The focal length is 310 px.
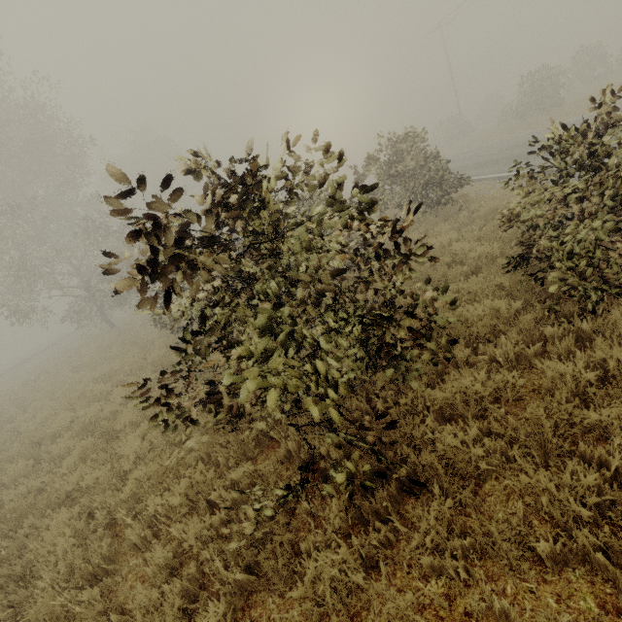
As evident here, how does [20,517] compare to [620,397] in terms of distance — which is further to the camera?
[20,517]

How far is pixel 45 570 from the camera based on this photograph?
422 cm

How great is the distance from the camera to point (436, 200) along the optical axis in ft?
36.1

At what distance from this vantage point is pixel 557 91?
21.8 metres

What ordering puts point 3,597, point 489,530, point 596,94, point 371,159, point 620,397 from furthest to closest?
point 596,94, point 371,159, point 3,597, point 620,397, point 489,530

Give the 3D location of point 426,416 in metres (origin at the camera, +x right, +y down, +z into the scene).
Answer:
(1.49, 1.37, 4.04)

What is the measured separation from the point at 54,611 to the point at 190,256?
14.4ft

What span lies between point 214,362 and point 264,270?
113 centimetres

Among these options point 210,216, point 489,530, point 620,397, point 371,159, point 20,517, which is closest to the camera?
point 210,216

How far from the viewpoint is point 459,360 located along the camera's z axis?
445 centimetres

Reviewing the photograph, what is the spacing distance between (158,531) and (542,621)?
4619mm

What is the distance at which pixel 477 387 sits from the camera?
3443 millimetres

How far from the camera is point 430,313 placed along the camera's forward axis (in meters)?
3.62

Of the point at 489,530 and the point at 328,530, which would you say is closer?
the point at 489,530

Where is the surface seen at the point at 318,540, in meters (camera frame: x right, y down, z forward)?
(0.07, 2.34, 3.17)

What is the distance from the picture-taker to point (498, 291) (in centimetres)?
521

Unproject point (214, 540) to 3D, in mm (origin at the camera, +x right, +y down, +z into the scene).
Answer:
(-1150, 2733, 3697)

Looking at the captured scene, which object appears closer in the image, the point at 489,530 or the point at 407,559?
the point at 489,530

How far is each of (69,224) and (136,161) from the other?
17.1 meters

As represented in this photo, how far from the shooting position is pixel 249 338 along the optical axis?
2424 mm

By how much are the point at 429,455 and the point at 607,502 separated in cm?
132

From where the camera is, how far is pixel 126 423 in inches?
284

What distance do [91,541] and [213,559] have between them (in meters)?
2.49
